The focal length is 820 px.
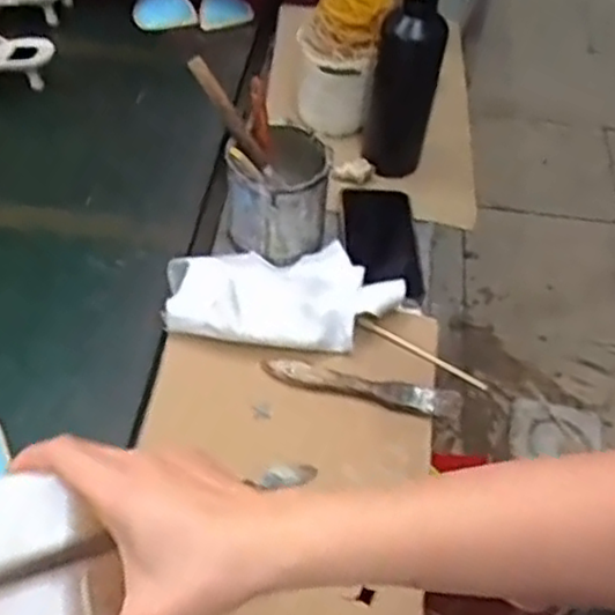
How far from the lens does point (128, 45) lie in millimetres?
1133

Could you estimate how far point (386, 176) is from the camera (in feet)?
3.00

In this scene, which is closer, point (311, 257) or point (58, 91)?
point (311, 257)

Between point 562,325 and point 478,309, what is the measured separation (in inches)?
7.15

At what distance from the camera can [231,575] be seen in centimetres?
37.1

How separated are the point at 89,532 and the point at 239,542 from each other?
71 mm

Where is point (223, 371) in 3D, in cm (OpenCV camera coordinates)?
(-7.6, 5.8, 74.3)

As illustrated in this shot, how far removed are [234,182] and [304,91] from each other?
21.1cm

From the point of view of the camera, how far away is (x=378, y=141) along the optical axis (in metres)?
0.89

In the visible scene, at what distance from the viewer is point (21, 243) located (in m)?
0.87

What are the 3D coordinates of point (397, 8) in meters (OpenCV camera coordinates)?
(0.089, -0.298, 0.803)

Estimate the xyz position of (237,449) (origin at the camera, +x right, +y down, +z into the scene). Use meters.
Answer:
(-0.062, 0.126, 0.733)

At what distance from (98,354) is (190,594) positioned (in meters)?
0.46

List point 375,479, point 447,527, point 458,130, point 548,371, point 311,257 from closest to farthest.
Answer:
point 447,527
point 375,479
point 311,257
point 458,130
point 548,371

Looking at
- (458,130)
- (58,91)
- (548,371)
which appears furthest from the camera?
(548,371)

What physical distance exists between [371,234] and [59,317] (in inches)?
14.45

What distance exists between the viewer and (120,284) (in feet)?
2.76

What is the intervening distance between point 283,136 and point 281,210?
90 millimetres

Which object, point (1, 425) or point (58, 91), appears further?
point (58, 91)

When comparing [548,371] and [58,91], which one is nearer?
[58,91]

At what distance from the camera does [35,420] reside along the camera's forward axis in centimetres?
72.9

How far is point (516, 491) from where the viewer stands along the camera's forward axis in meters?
0.39

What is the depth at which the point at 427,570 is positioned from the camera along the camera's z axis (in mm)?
381
